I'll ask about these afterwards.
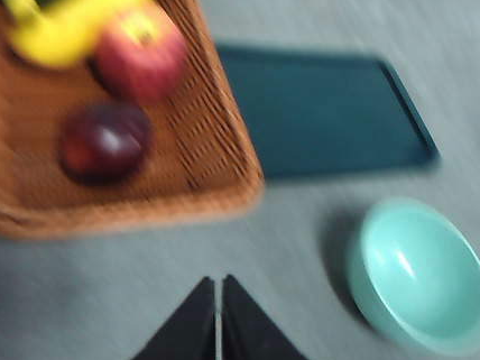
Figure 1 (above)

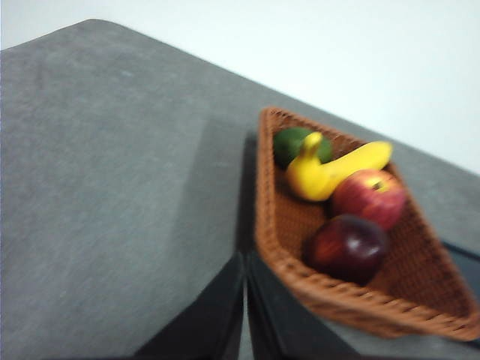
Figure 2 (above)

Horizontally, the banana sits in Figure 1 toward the left.
